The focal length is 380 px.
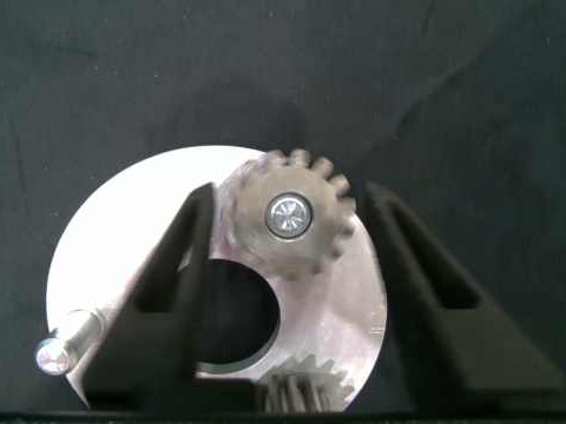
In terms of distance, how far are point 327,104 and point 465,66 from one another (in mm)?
55

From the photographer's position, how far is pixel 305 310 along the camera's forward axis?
146 millimetres

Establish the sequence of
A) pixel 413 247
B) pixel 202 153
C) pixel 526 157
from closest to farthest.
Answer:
pixel 413 247
pixel 202 153
pixel 526 157

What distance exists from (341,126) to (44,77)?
116mm

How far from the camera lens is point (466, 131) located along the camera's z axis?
156 millimetres

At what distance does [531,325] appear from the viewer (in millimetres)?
173

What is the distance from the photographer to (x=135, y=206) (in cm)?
13.5

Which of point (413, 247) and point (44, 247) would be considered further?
point (44, 247)

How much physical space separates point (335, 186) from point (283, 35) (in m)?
0.066

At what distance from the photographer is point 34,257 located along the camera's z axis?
0.151 meters

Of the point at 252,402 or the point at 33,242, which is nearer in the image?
the point at 252,402

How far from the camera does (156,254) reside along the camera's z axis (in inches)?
3.47

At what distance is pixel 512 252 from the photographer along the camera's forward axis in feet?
0.544

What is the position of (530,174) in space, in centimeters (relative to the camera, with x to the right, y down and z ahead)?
(9.9, -1.5, 16.1)

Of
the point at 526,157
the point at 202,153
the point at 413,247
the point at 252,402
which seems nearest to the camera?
the point at 252,402

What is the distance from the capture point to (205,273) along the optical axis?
8.8 cm

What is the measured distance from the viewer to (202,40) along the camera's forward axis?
142mm

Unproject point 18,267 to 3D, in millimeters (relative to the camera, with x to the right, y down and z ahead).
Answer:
(-110, 23, 151)

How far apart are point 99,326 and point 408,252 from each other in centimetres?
11.5

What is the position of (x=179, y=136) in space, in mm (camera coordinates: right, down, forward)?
(-41, -30, 147)

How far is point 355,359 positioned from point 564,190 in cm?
10.9

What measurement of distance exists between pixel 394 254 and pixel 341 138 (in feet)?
0.230
